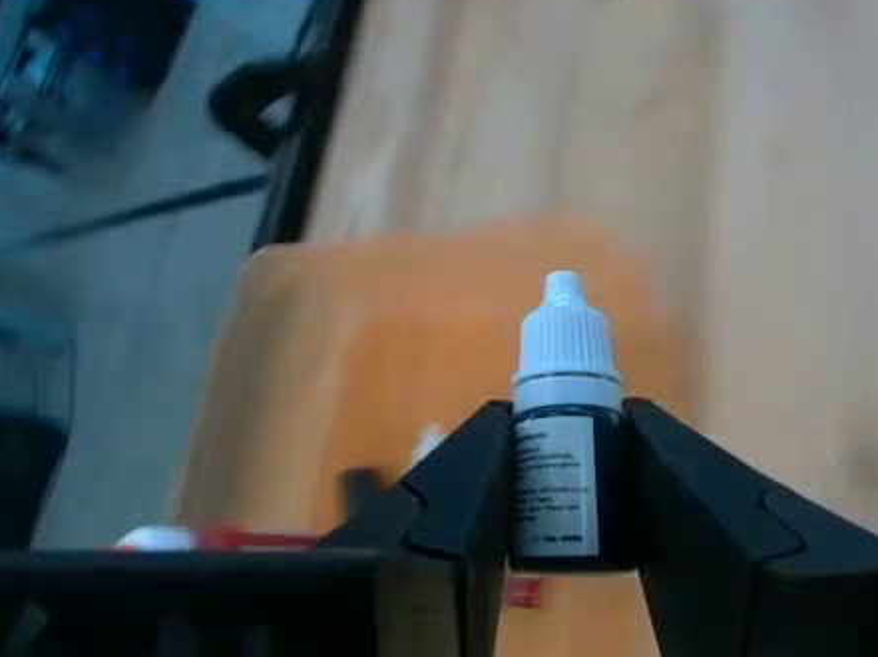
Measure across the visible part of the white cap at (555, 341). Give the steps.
Real size ≈ 1.4 cm
Edges: (519, 343), (609, 339)
Size in the image = sqrt((609 - 519)^2 + (343 - 339)^2) = 90 px
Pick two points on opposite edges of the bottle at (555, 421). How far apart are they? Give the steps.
Real size ≈ 1.6 cm
Edges: (512, 421), (622, 421)
Size in the image = 622 - 512 = 110 px
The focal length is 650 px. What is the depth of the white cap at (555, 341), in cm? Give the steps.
Depth = focal length * real size / size in the image = 650 * 1.4 / 90 = 10.1 cm
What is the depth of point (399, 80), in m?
0.38
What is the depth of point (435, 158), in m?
0.34
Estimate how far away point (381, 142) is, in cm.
37.1
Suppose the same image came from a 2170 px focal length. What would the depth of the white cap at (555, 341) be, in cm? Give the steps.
Depth = focal length * real size / size in the image = 2170 * 1.4 / 90 = 33.8 cm
